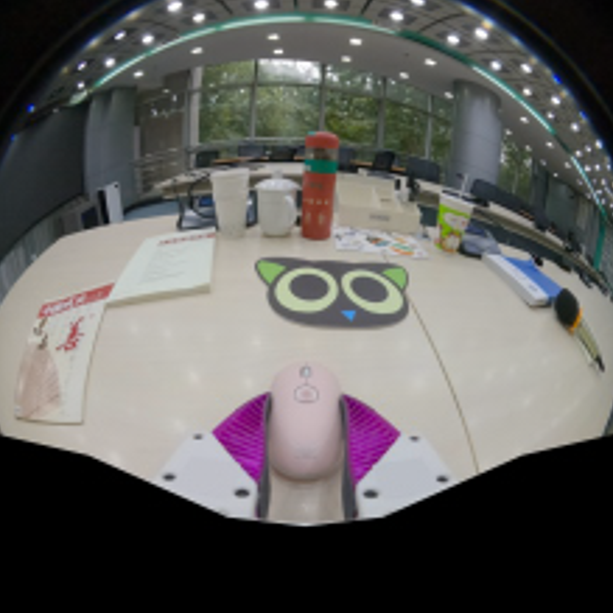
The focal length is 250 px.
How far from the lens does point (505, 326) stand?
30.0 cm

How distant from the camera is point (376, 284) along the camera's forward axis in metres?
0.364

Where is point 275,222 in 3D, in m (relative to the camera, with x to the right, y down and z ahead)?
(-0.061, -0.166, 0.463)

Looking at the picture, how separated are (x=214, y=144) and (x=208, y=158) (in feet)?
1.503

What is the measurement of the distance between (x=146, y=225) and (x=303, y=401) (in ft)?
2.282

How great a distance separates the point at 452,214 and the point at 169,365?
0.567 metres

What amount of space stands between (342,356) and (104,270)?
1.598ft

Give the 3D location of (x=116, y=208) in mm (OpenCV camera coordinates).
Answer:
(-3219, -1649, 2907)

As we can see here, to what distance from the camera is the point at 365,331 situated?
11.09 inches

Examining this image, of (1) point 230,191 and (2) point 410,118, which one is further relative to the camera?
(2) point 410,118

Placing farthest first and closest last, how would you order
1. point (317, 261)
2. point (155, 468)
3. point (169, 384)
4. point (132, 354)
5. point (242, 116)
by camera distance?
point (242, 116), point (317, 261), point (132, 354), point (169, 384), point (155, 468)

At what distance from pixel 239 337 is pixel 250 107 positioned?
5.330m

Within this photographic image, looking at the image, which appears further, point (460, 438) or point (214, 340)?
point (214, 340)

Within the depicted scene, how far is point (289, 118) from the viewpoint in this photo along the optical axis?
3862mm

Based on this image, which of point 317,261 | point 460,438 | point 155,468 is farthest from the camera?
point 317,261

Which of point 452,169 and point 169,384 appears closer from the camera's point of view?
point 169,384

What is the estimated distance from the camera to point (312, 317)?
29.4cm

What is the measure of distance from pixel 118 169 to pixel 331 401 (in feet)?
17.766

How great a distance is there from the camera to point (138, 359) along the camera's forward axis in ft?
0.718

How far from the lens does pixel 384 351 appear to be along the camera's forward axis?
0.257 meters

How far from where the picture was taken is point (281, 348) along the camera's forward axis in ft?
0.834

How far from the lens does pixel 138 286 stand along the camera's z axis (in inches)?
12.21

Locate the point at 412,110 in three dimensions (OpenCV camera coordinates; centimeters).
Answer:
(241.7, -442.2, 372.4)
